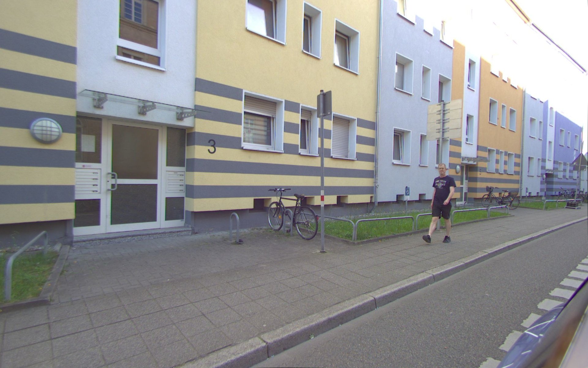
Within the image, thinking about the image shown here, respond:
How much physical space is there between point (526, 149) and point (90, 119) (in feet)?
83.3

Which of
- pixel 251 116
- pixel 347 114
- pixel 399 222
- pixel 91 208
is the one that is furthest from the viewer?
pixel 347 114

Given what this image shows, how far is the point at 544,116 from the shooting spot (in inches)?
906

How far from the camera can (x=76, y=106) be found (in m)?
5.13

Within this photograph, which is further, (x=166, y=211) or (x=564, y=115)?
(x=564, y=115)

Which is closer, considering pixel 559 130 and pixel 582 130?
pixel 559 130

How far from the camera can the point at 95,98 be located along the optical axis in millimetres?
5327

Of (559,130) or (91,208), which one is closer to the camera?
(91,208)

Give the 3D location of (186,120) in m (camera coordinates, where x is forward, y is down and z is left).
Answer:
(6.43, -1.22, 2.20)

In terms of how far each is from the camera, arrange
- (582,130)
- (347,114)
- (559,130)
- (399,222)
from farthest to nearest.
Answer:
1. (582,130)
2. (559,130)
3. (347,114)
4. (399,222)

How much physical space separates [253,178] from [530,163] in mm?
23033

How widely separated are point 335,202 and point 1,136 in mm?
7866

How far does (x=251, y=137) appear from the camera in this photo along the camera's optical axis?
7.94m

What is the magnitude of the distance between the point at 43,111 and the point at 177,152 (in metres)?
2.41

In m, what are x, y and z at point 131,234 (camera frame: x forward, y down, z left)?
(5.79, 0.98, 3.02)

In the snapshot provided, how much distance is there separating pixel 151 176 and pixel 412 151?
10.0 metres

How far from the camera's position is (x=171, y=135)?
665cm

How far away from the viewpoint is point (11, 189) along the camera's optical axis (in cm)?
460

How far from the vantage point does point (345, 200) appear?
10.2 meters

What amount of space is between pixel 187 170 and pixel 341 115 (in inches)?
213

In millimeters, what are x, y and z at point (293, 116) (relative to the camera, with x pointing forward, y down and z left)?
(8345, -1685, -106)

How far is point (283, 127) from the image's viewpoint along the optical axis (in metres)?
8.14

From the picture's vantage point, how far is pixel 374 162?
10.9m
